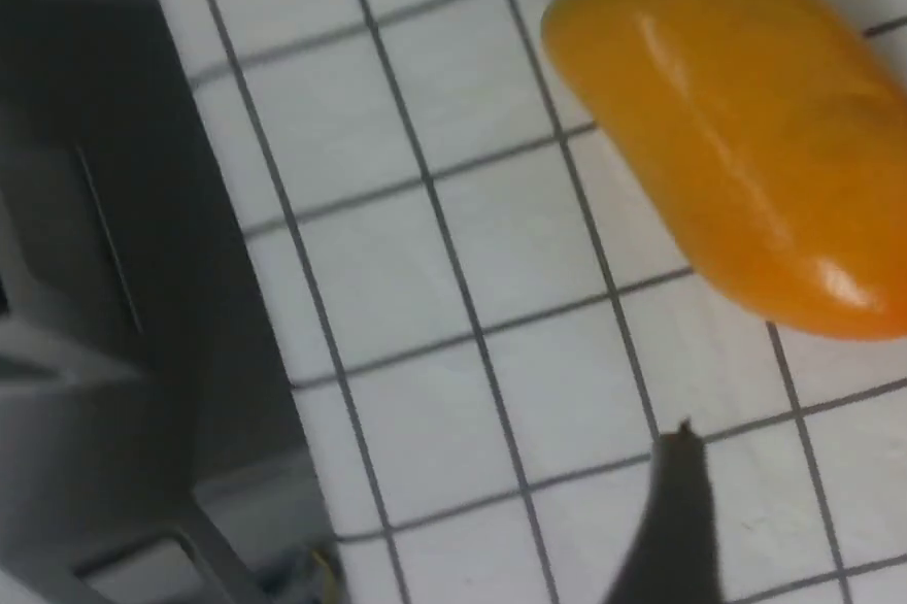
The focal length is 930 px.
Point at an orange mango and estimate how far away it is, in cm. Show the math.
Pixel: (764, 142)
Edges: (664, 220), (884, 68)
Span in the image = √((884 − 664)² + (220 − 68)²) = 267 px
Real span ≈ 6.5 cm
Distance from the camera = focal length × real span / span in the image = 930 × 6.5 / 267 = 22.6 cm
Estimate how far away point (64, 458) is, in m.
0.36
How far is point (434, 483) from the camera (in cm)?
27.2
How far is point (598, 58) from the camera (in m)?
0.24
